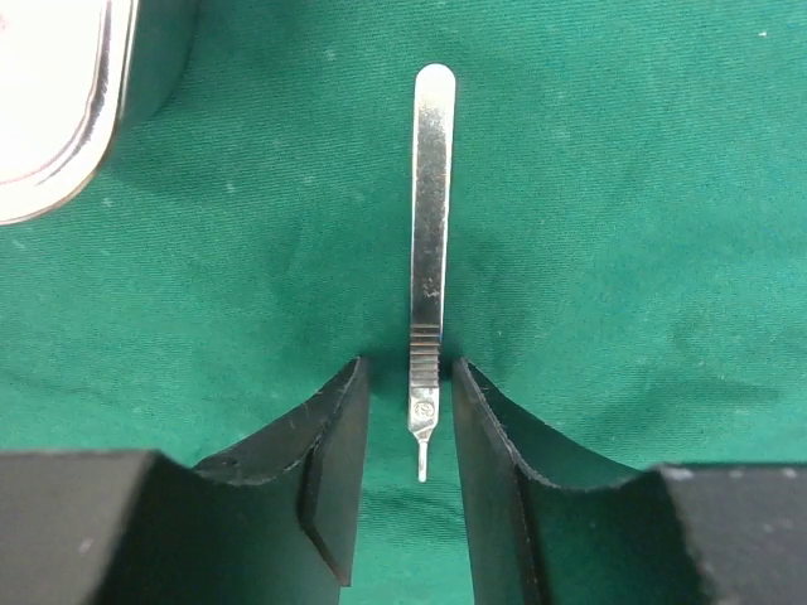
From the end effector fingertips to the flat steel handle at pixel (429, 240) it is 43 mm.
